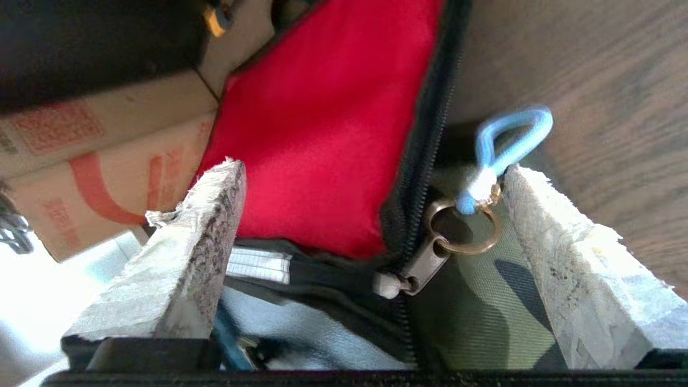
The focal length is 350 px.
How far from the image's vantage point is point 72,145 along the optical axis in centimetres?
34.1

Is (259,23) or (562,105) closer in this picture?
(562,105)

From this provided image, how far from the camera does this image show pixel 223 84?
16.68 inches

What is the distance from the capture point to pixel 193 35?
1.230 feet

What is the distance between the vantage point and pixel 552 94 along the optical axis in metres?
0.199

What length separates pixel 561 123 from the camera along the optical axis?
0.202 metres

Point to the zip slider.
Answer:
(414, 266)

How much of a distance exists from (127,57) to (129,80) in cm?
4.1

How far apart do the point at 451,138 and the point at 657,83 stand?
113 mm

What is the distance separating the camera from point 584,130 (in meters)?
0.195

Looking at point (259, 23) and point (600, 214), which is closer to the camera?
point (600, 214)

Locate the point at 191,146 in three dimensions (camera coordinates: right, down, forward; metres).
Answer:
(-0.207, -0.066, 0.466)

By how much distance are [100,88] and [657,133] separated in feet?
1.502

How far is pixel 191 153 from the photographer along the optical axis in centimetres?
48.4

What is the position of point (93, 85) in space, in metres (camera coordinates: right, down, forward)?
(-0.254, -0.110, 0.348)

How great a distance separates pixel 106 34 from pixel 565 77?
1.169ft

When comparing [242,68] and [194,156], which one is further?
[194,156]

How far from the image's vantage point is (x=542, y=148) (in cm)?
21.5
